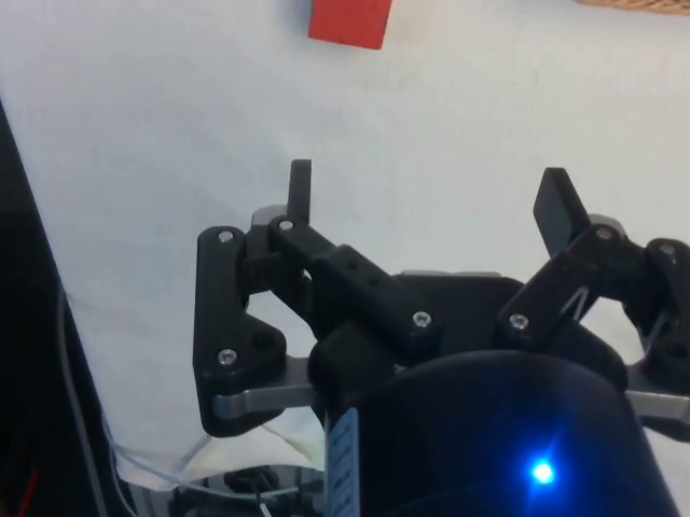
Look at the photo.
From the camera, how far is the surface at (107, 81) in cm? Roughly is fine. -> 50 cm.
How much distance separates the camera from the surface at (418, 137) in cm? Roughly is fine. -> 53 cm.
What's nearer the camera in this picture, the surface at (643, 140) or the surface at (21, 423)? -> The surface at (643, 140).
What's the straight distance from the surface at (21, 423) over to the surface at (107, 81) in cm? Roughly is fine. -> 76 cm.
